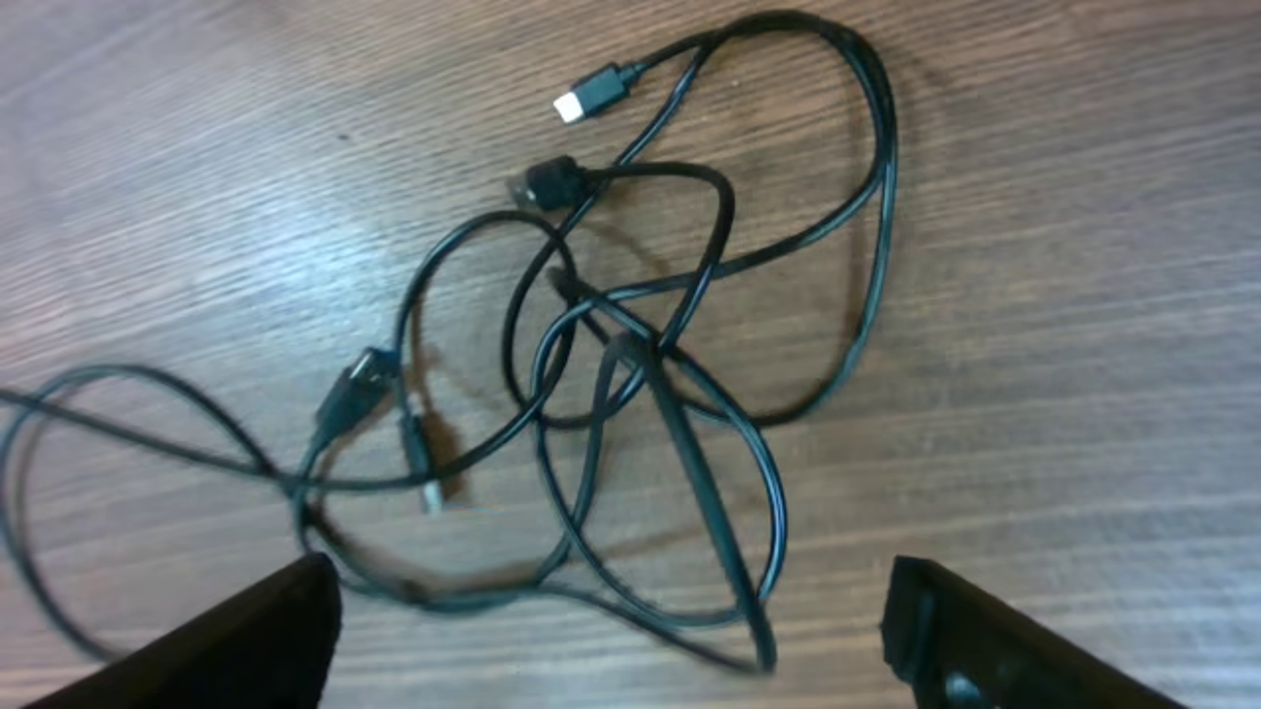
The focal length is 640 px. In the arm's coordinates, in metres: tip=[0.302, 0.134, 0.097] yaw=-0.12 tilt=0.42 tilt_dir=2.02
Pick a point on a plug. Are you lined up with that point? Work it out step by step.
Plug: pixel (601, 87)
Where the gripper would land: (705, 439)
Offset right in the picture ≈ -0.032 m
Offset up in the picture ≈ 0.107 m
Picture right, in the arm's axes = (cos(yaw), sin(yaw)) = (cos(-0.12), sin(-0.12)) = (0.993, -0.120)
Picture up, in the arm's axes = (-sin(yaw), cos(yaw)) = (0.120, 0.993)
Move = offset right · picture right + offset up · picture up = -0.032 · (0.993, -0.120) + 0.107 · (0.120, 0.993) = (-0.019, 0.110) m
New position = tip + move = (0.302, 0.134) + (-0.019, 0.110) = (0.283, 0.244) m
Length of the move = √((-0.019)² + 0.110²) = 0.112 m
Lined up (within 0.02 m)? 0.112 ≥ 0.02, so no
